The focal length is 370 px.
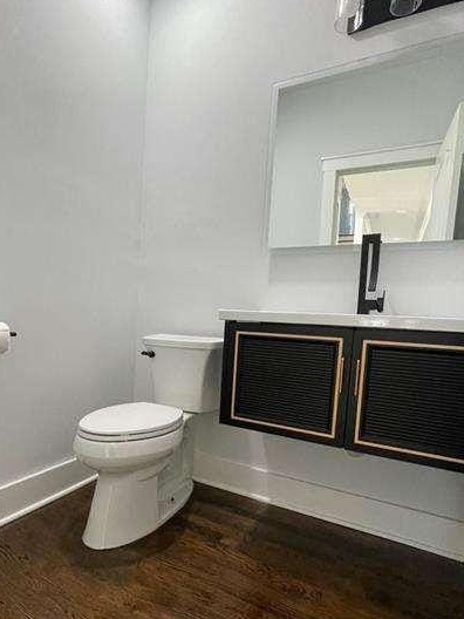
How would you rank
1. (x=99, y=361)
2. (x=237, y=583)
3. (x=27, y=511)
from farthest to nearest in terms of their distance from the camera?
(x=99, y=361)
(x=27, y=511)
(x=237, y=583)

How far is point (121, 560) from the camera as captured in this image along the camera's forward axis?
118 centimetres

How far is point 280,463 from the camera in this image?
172 cm

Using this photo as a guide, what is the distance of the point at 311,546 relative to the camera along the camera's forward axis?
1.41 metres

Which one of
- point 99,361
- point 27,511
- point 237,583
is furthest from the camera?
point 99,361

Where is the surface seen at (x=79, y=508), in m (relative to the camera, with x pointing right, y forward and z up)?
(-0.68, 1.49, -0.88)

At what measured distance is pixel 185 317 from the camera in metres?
1.97

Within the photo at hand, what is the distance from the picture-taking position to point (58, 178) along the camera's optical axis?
161cm

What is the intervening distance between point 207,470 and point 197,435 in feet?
0.61

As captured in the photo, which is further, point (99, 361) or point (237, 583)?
point (99, 361)

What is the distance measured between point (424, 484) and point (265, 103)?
5.86 ft

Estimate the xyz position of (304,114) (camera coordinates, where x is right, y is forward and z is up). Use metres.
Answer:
(0.30, 1.82, 0.85)

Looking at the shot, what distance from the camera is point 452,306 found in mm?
1502

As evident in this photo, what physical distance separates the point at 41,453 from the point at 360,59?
214 cm

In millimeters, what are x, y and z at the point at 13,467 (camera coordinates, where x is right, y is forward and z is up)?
(-904, 1389, -652)

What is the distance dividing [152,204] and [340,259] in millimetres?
1058

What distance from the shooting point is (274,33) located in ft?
6.14

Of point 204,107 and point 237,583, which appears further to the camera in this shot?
point 204,107

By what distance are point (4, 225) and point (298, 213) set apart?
4.04 feet

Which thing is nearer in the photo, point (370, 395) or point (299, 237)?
point (370, 395)

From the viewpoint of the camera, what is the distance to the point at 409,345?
120cm

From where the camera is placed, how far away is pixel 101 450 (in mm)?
1169

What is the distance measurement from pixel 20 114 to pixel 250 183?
39.7 inches
